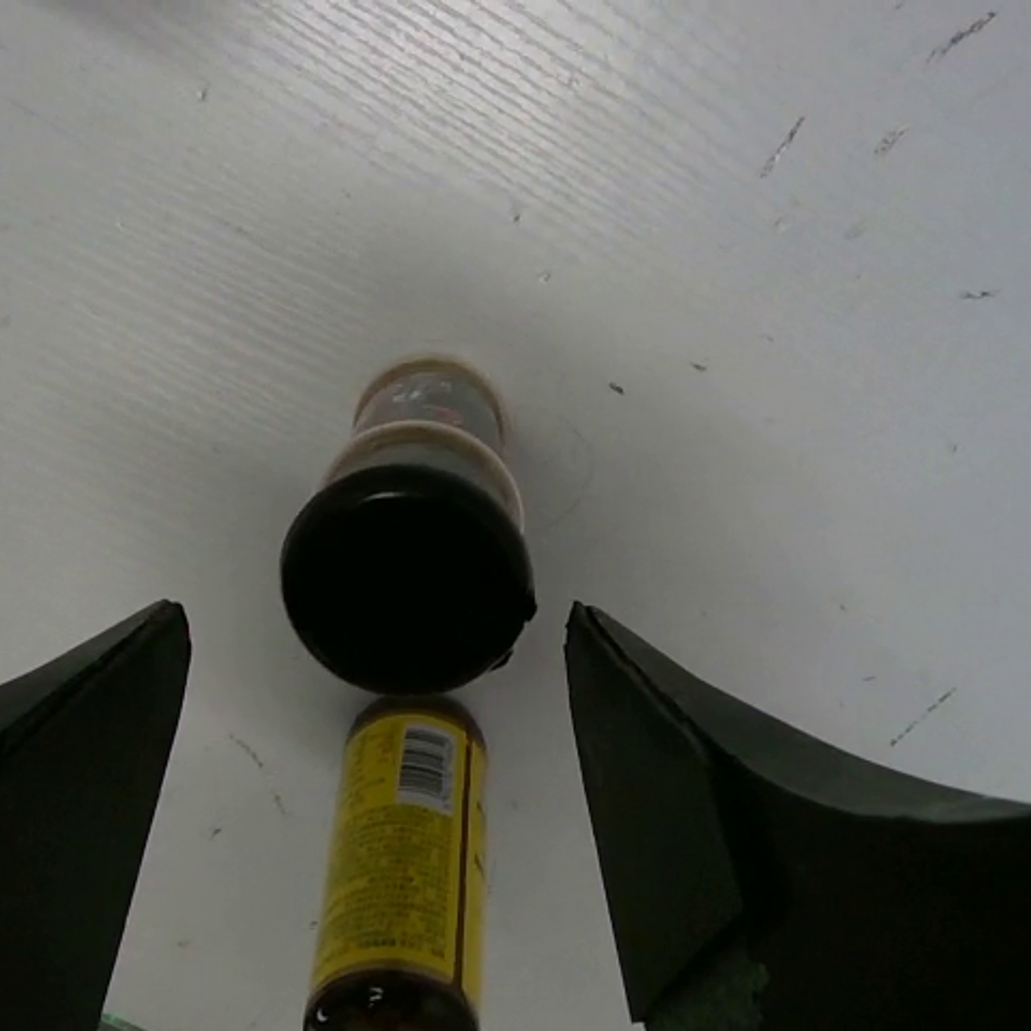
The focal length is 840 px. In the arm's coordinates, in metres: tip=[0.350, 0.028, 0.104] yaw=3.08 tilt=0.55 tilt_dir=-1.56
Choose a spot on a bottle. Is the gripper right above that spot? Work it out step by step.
Bottle: at (398, 950)
Spot straight below the gripper: (375, 621)
Error right in the picture ~ 0.005 m
Error up in the picture ~ -0.074 m
Picture right, in the arm's axes = (cos(yaw), sin(yaw)) = (cos(3.08), sin(3.08)) = (-0.998, 0.062)
Picture up, in the arm's axes = (-sin(yaw), cos(yaw)) = (-0.062, -0.998)
Move = error right * picture right + error up * picture up = 0.005 * (-0.998, 0.062) + (-0.074) * (-0.062, -0.998) = (0.000, 0.074) m
Goal = tip + move = (0.350, 0.028) + (0.000, 0.074) = (0.350, 0.102) m
Distance to move = sqrt(0.000**2 + 0.074**2) = 0.074 m
Lined up (within 0.02 m)? 0.074 >= 0.02, so no
